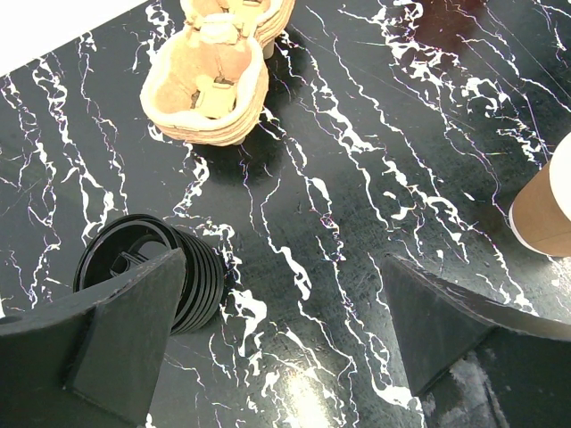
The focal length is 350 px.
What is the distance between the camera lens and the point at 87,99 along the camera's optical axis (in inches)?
16.32

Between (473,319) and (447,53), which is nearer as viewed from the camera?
(473,319)

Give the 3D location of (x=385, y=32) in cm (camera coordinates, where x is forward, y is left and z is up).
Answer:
(37.3, -10.7, 20.0)

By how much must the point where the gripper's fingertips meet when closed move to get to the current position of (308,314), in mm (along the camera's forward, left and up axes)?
(155, -21, -66)

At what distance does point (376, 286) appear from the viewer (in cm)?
30.2

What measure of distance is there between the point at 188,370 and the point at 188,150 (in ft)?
0.715

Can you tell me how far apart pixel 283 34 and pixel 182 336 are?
0.340 m

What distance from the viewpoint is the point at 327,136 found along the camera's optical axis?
349 millimetres

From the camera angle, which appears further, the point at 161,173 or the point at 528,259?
the point at 161,173

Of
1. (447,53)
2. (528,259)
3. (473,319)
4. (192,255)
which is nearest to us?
(473,319)

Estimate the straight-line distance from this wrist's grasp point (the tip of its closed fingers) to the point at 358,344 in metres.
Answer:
0.178

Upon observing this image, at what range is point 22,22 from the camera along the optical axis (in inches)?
16.23

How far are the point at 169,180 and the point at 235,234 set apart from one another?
3.78 inches

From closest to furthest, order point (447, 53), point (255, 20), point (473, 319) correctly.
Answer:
point (473, 319), point (255, 20), point (447, 53)

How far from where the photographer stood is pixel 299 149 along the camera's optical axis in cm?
35.0

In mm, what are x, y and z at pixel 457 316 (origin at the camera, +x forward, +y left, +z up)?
(86, -42, -25)

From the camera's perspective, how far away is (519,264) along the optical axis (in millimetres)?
288

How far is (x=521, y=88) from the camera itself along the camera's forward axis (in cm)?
33.1

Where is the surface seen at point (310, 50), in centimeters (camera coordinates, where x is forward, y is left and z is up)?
(38.2, -2.7, 18.5)

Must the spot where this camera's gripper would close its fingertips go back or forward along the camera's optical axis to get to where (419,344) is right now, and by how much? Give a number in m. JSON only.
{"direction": "back", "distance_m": 0.041}

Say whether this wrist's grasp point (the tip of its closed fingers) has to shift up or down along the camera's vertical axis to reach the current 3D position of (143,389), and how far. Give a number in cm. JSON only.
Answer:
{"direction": "down", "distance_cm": 3.6}

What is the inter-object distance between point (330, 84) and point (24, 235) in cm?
36.8

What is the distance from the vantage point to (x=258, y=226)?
33.5cm

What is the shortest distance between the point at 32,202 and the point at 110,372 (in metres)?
0.383

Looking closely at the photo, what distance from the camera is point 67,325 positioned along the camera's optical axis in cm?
7.2

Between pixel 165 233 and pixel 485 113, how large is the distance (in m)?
0.309
